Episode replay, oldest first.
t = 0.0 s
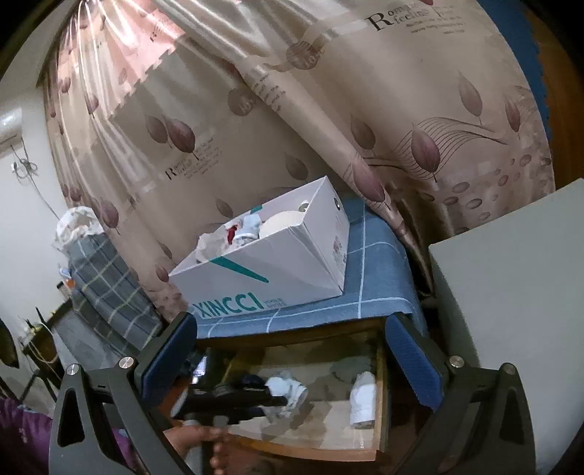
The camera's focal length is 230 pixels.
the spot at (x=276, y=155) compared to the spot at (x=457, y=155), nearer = The spot at (x=457, y=155)
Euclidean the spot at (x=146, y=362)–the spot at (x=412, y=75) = 509 millimetres
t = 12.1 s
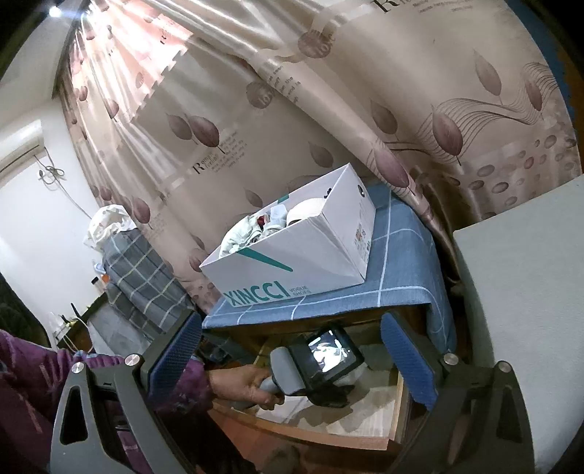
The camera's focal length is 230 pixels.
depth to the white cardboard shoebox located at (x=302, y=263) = 296 millimetres
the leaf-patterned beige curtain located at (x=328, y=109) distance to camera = 346 millimetres
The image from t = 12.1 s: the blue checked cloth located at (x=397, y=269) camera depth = 259 millimetres
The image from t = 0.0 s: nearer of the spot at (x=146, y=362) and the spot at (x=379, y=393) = The spot at (x=146, y=362)
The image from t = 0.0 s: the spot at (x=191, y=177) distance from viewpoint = 660 millimetres
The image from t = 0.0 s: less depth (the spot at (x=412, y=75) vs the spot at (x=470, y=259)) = The spot at (x=470, y=259)
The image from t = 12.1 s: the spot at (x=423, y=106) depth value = 302 millimetres
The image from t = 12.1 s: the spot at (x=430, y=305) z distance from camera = 207 millimetres
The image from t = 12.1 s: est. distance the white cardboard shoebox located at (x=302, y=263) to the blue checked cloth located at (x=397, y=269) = 124 millimetres
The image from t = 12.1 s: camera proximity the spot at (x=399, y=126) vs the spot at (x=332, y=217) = The spot at (x=332, y=217)
